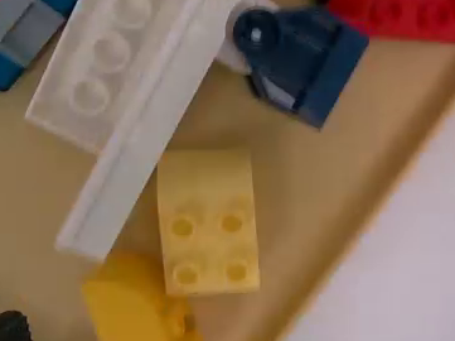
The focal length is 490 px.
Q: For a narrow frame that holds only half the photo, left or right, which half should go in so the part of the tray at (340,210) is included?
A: right
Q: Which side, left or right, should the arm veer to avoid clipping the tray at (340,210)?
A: left
